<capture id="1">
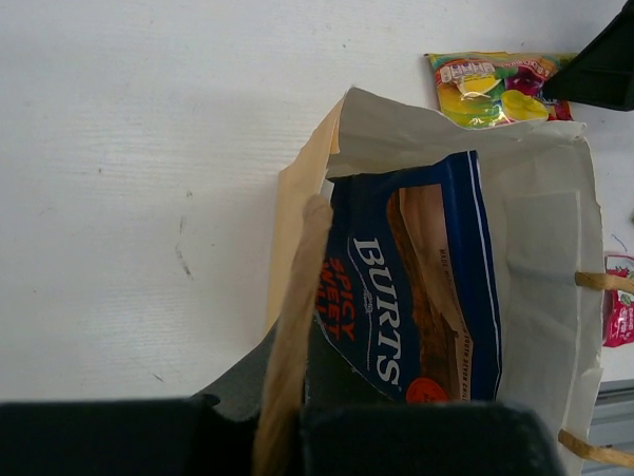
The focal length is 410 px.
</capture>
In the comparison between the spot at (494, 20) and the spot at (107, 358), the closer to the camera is the spot at (107, 358).
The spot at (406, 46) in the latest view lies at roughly 33.0 cm from the camera.
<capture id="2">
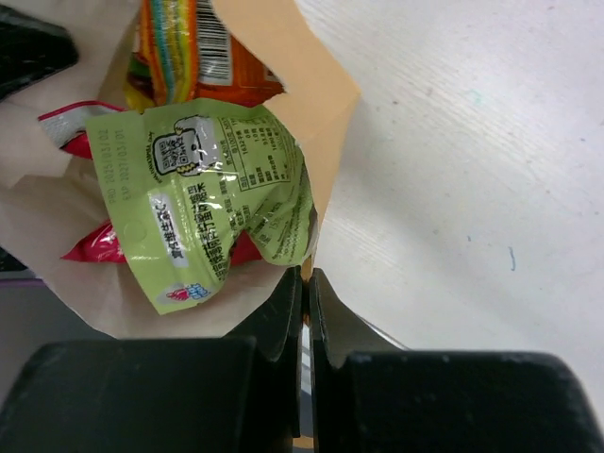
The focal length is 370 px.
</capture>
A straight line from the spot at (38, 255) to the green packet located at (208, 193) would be 9.7 cm long.
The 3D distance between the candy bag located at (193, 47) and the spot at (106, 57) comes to 3.7 cm.
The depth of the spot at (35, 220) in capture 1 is 27.7 cm.
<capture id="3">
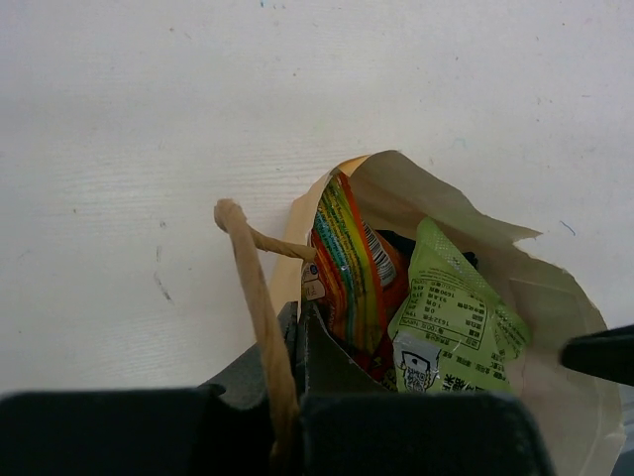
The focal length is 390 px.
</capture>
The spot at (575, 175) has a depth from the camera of 40.3 cm.
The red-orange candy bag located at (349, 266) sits 16.3 cm from the camera.
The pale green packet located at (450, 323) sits 15.6 cm from the camera.
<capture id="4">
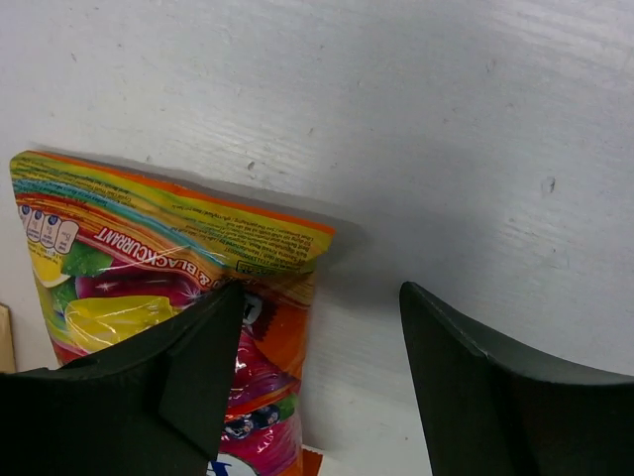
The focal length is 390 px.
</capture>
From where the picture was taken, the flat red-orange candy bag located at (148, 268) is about 13.6 cm away.
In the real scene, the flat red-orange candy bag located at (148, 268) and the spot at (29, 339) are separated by 15.4 cm, point to point.
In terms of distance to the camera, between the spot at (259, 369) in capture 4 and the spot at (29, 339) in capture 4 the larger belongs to the spot at (29, 339) in capture 4.
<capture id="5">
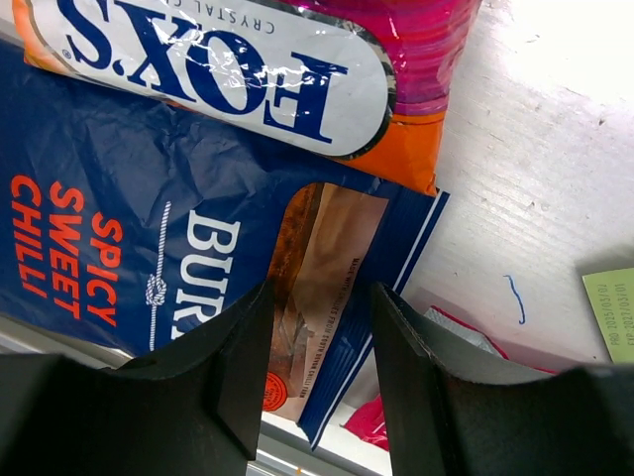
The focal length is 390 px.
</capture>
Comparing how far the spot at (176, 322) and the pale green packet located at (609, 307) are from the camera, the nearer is the pale green packet located at (609, 307).
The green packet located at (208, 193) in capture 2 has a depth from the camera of 14.5 cm.
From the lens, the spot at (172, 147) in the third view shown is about 29.8 cm away.
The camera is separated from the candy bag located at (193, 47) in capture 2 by 14.9 cm.
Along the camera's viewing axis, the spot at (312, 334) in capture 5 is 15.9 cm out.
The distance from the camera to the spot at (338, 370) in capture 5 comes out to 16.4 cm.
